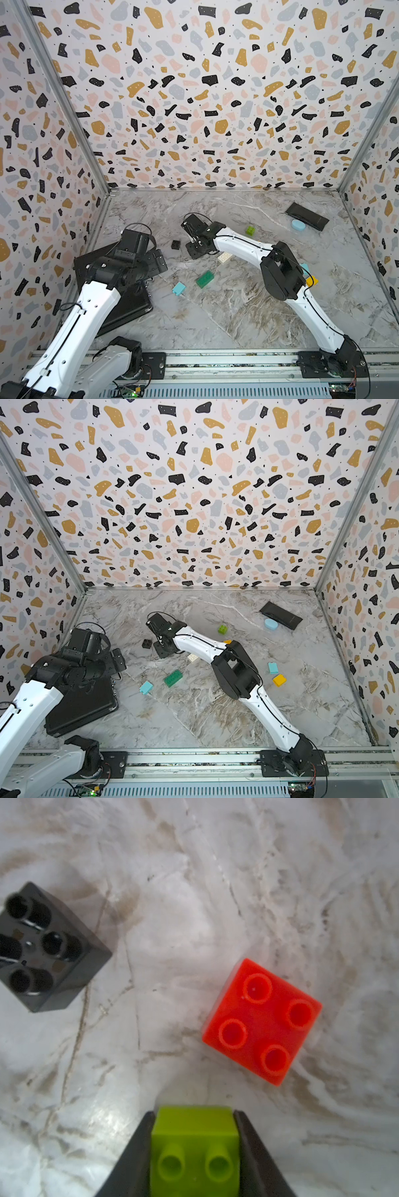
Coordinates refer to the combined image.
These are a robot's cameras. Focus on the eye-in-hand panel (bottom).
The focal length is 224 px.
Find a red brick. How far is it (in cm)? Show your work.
Pixel: (263, 1021)
Edges: (219, 996), (301, 1046)
Size in the image = √((301 − 219)² + (1046 − 996)²) = 96 px
Actual size ≈ 3.2 cm
Depth = focal length × actual size / size in the image = 224 × 3.2 / 96 = 7.5 cm
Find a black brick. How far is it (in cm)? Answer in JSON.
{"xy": [43, 950], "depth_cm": 7.5}
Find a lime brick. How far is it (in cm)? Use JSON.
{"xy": [193, 1147], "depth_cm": 7.5}
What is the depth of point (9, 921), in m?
0.078
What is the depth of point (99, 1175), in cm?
9.9
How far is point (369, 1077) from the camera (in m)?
0.097
